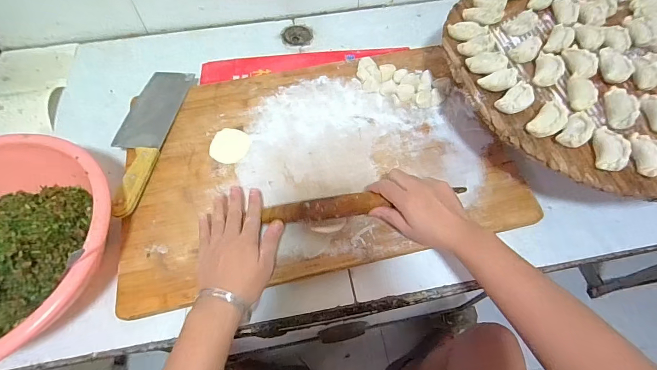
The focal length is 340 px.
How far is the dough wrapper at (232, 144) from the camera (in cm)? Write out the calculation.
Edge pixels: (209, 146), (250, 146)
Actual size ~ 6.4 cm
Size in the image = 250 - 209 = 41 px
Distance from the camera = focal length * actual size / size in the image = 340 * 6.4 / 41 = 53.1 cm
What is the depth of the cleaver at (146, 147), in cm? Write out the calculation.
Edge pixels: (181, 73), (113, 215)
Actual size ~ 24.4 cm
Size in the image = sqrt((181 - 113)**2 + (215 - 73)**2) = 157 px
Distance from the camera = focal length * actual size / size in the image = 340 * 24.4 / 157 = 52.8 cm
